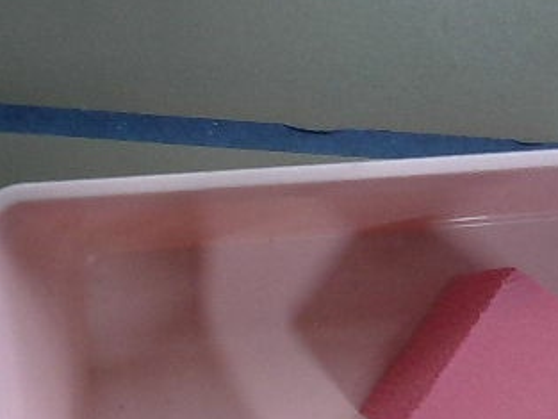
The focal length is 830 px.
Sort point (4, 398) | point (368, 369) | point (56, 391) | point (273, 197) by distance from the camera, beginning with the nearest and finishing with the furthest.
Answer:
point (4, 398)
point (273, 197)
point (56, 391)
point (368, 369)

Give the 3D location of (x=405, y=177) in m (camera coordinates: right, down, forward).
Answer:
(0.031, -0.008, 0.205)

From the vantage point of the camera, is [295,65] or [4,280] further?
[295,65]

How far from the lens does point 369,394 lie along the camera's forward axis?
11.66 inches

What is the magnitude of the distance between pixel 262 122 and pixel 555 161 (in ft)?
0.409

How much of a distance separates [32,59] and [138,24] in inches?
1.56

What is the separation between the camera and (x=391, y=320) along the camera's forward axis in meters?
0.300

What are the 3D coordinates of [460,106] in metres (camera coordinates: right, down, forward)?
(0.067, -0.038, 0.311)

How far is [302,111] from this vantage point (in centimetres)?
30.6

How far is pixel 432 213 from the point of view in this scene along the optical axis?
274 millimetres

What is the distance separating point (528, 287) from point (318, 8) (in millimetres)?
131

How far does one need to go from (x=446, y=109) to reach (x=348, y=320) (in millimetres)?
85

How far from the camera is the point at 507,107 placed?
1.026ft

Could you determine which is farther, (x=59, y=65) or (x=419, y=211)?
(x=59, y=65)

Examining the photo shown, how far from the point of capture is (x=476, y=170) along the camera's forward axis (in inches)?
8.01

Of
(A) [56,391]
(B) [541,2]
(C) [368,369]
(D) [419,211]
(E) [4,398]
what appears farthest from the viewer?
(B) [541,2]

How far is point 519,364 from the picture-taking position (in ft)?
0.796

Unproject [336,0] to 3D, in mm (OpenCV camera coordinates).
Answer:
(21, -76, 311)

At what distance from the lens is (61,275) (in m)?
0.264

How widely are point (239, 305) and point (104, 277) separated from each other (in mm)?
49

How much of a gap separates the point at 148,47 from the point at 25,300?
119 millimetres

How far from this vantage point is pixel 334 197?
8.96 inches

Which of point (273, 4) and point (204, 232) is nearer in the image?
point (204, 232)
